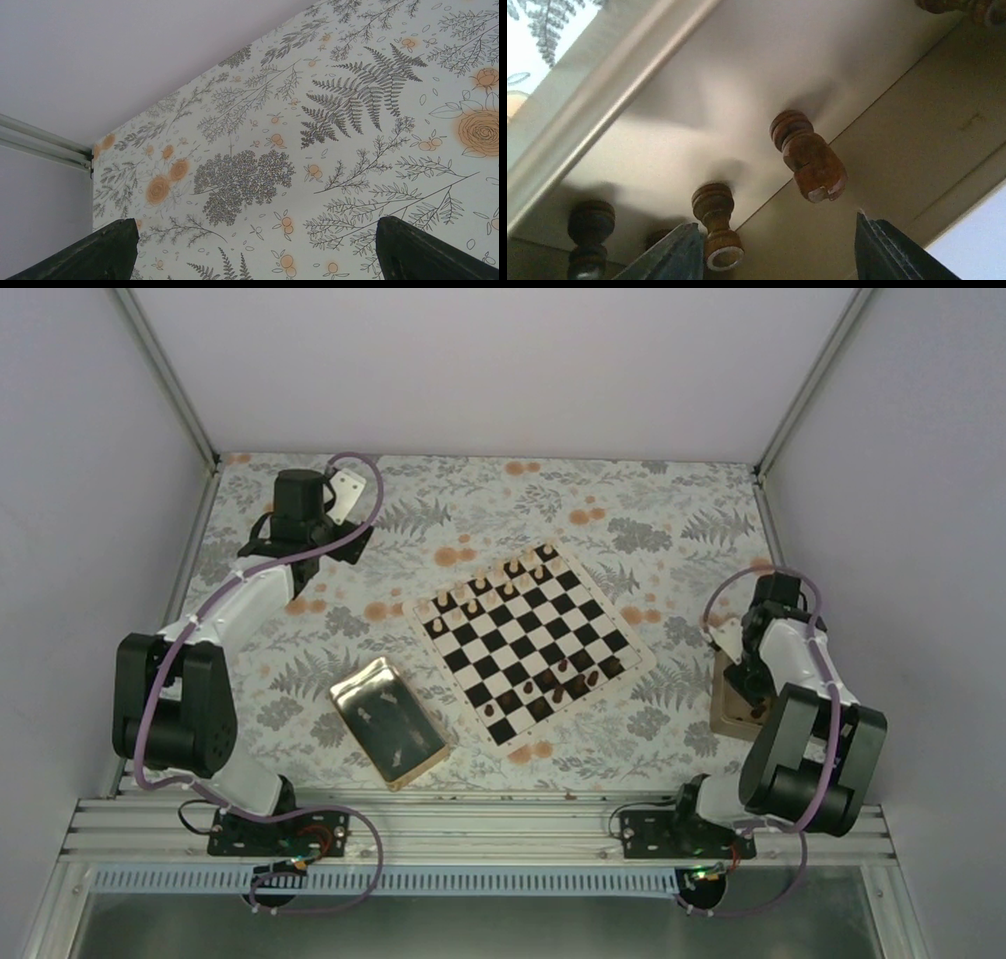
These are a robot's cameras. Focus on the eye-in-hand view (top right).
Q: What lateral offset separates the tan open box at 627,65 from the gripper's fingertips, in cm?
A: left by 2.5
